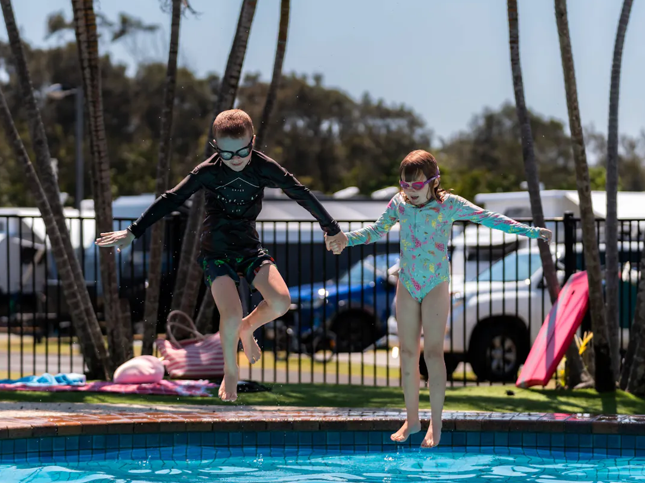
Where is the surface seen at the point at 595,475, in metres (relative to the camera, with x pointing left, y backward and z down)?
(-1.91, -7.51, 1.64)

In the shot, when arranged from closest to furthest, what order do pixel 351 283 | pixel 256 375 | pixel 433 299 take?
pixel 433 299 → pixel 256 375 → pixel 351 283

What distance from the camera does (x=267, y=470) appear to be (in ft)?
24.8

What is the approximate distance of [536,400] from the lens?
962cm

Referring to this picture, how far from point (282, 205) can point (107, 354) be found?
1095cm

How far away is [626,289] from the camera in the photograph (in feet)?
44.0

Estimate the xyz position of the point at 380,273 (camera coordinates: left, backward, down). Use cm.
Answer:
(-90, -1666, 50)

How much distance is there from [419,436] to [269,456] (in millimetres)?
1165

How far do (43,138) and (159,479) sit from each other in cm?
458

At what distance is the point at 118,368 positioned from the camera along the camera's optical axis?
1025 centimetres

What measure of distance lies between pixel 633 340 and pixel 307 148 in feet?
193

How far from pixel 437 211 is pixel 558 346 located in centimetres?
392

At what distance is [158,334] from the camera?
53.0 feet

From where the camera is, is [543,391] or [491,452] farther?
[543,391]

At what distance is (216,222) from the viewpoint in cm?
659

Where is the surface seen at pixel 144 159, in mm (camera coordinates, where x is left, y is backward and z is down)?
(10095, -60820, -4690)

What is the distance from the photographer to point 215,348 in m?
10.4

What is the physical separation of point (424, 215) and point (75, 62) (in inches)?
2384

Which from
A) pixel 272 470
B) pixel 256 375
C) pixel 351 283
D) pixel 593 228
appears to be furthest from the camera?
pixel 351 283

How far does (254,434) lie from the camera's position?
7993mm

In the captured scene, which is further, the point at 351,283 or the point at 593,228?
the point at 351,283

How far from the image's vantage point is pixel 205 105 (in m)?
66.0

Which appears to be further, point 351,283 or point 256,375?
point 351,283
